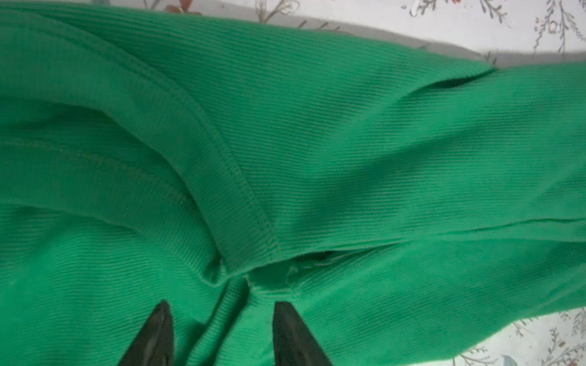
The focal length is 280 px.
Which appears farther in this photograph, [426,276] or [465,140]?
[426,276]

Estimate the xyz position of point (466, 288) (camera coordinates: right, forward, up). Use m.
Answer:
(0.099, 0.200, -0.058)

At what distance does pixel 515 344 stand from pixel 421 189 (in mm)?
172

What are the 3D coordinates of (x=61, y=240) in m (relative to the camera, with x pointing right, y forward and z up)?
(-0.091, 0.096, -0.022)

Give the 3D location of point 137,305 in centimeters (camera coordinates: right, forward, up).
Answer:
(-6.9, 11.6, -5.1)

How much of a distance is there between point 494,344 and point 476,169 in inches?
5.67

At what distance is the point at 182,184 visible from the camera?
103 millimetres

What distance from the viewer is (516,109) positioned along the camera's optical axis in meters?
0.163

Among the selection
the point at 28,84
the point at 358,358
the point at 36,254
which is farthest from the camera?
the point at 358,358

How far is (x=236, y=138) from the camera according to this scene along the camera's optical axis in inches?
4.13

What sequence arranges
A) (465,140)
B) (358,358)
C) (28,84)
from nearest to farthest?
(28,84), (465,140), (358,358)

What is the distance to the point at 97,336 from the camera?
112mm

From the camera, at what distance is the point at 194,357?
0.451ft

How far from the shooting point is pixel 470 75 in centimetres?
15.0

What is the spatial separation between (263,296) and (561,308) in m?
0.216

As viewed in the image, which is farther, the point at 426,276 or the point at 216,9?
the point at 426,276

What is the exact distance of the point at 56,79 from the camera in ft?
0.239

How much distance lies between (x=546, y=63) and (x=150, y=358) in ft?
0.759

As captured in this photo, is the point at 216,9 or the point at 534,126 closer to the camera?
the point at 216,9

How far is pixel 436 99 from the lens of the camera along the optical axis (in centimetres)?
14.2

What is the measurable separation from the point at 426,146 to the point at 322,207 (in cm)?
5.8

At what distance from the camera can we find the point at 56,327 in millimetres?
106

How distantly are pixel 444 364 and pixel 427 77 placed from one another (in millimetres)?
182
